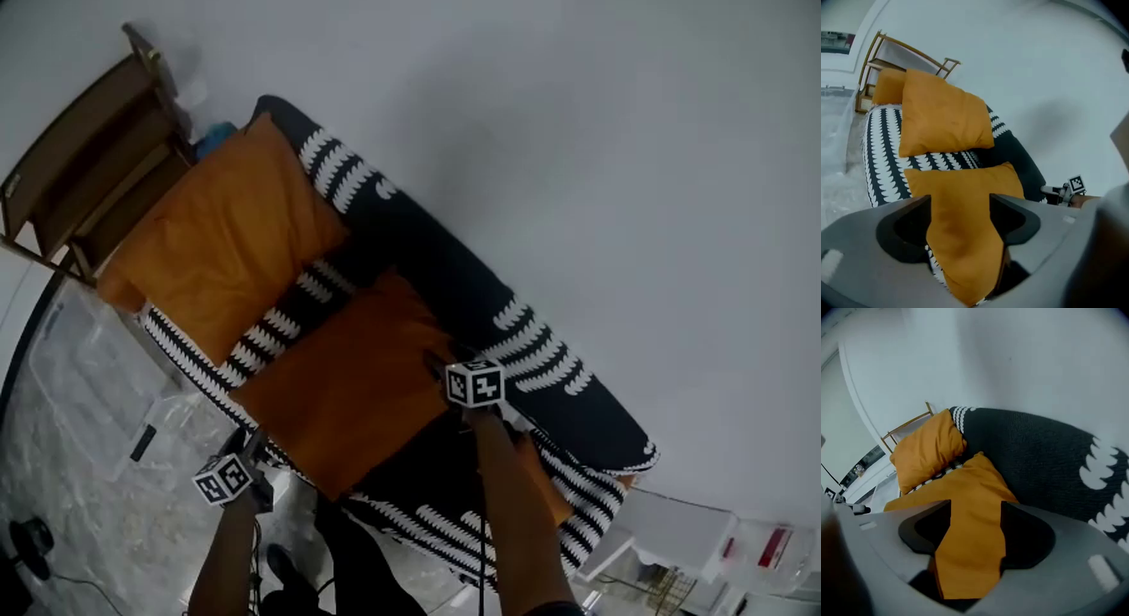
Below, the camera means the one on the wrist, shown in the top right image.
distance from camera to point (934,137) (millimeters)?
Roughly 303 millimeters.

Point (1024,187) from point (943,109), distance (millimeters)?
Looks like 595 millimeters.

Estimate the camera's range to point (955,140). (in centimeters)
37.6 centimeters.

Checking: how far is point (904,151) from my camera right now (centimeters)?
24.3 centimeters, roughly.

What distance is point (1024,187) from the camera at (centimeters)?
50.4 centimeters from the camera.

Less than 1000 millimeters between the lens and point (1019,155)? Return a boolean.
True

